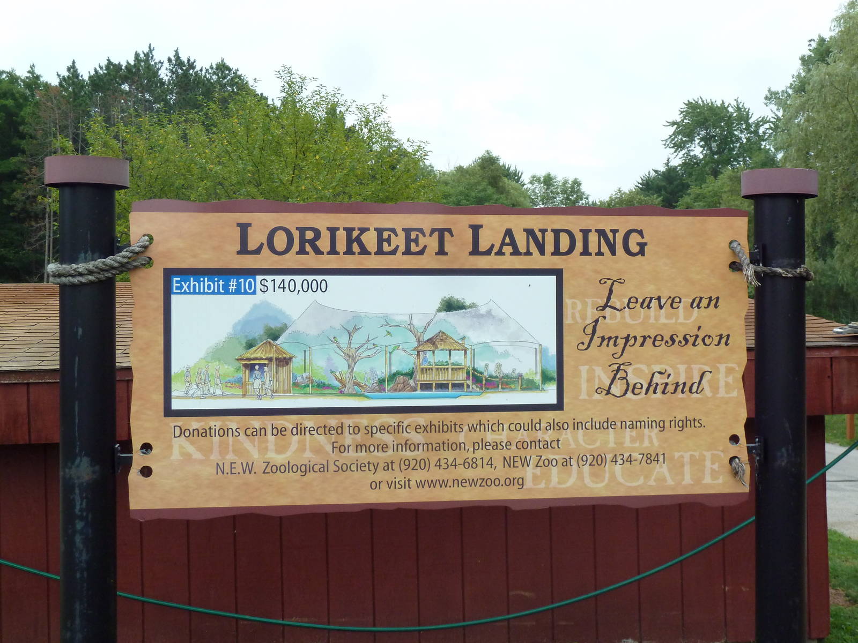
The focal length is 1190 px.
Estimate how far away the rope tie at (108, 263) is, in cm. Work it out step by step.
Edges: (47, 274), (152, 242)
Physical size ≈ 22.9 cm
Apparent size = √((152 - 47)² + (274 - 242)²) = 110 px
Depth = focal length × physical size / apparent size = 1190 × 22.9 / 110 = 247.7 cm
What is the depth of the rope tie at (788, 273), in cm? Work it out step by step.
Edges: (728, 247), (813, 279)
Physical size ≈ 20.5 cm
Apparent size = √((813 - 728)² + (279 - 247)²) = 91 px
Depth = focal length × physical size / apparent size = 1190 × 20.5 / 91 = 268.1 cm
